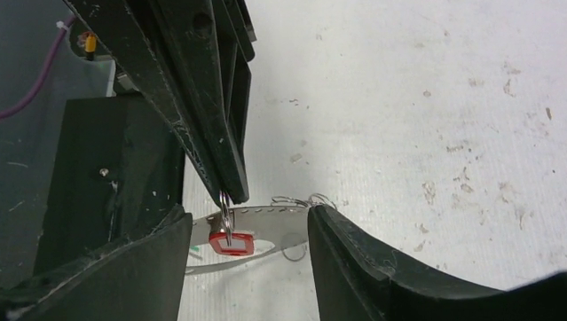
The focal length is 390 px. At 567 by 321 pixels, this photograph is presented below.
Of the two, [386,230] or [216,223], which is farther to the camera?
[386,230]

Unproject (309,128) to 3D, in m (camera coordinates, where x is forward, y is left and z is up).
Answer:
(0.382, -0.025, 0.032)

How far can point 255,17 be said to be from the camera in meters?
0.437

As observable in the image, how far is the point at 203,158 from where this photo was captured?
168mm

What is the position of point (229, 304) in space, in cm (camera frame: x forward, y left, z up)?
(32.3, 4.6, -12.2)

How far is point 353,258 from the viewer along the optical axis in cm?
9.1

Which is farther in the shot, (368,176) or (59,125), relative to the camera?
(59,125)

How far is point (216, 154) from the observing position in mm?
169

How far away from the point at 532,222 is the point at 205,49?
0.320 meters

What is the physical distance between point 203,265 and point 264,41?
0.246 meters

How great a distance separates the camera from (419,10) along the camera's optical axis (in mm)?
428

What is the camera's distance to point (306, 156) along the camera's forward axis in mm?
370

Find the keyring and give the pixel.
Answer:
(272, 211)

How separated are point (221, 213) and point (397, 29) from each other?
326mm

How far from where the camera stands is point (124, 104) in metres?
0.400

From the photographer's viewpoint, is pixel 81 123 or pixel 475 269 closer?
pixel 475 269

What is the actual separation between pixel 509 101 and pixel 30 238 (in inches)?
18.80

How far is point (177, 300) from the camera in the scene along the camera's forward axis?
128mm
